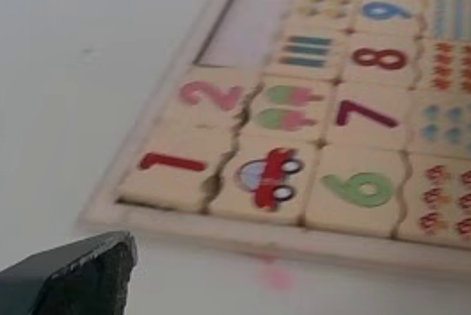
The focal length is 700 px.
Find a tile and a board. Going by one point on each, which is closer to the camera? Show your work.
Tile: at (354, 198), depth ~ 20.9 cm
Board: at (343, 82), depth ~ 25.3 cm
Depths: 20.9 < 25.3
Closer: tile
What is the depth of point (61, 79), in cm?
25.7
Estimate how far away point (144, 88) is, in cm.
25.2
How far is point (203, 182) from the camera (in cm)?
21.3
